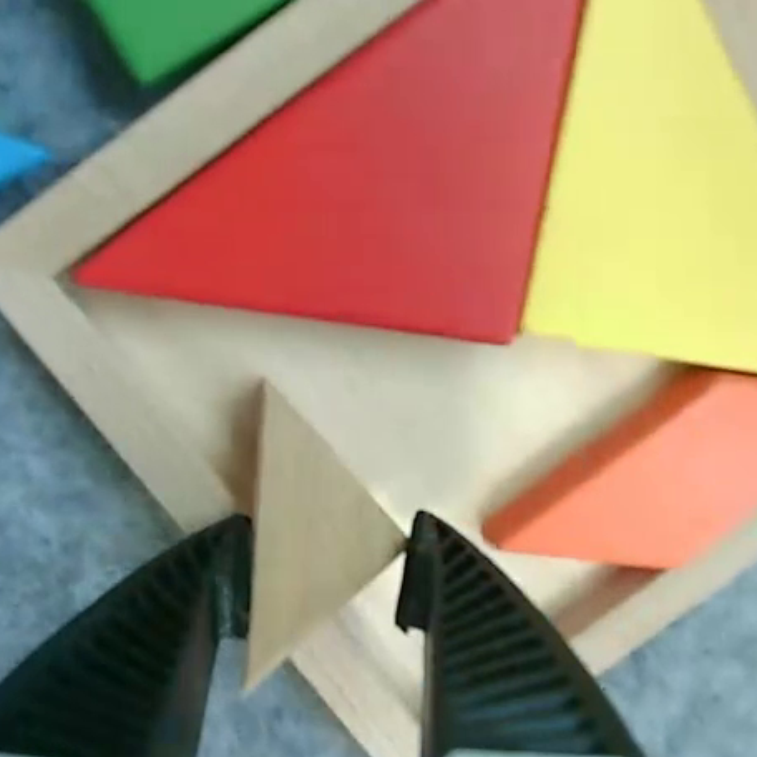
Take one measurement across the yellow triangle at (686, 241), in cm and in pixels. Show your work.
Physical size ~ 5.0 cm
Edges: (667, 357), (720, 42)
Size in the image = sqrt((720 - 667)**2 + (357 - 42)**2) = 319 px
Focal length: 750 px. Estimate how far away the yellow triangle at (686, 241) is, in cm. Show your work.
Depth = focal length * physical size / size in the image = 750 * 5.0 / 319 = 11.8 cm
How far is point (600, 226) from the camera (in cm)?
12.0
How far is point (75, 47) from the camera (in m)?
0.112
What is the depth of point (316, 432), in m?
0.124
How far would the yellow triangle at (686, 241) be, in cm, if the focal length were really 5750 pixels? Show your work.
Depth = focal length * physical size / size in the image = 5750 * 5.0 / 319 = 90.1 cm
